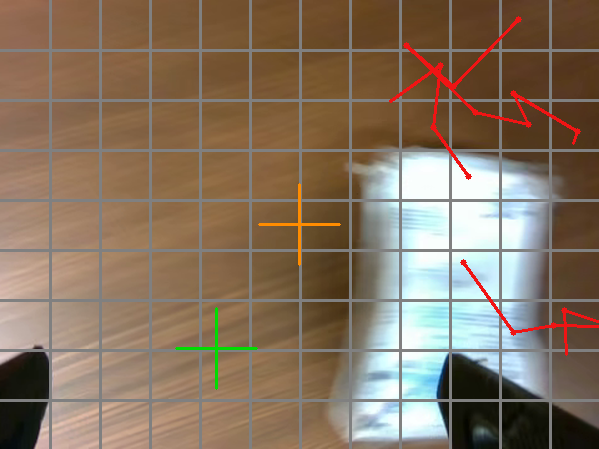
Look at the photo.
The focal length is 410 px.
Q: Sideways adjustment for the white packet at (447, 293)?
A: 85 millimeters right.
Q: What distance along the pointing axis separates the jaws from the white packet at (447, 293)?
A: 70 millimeters.
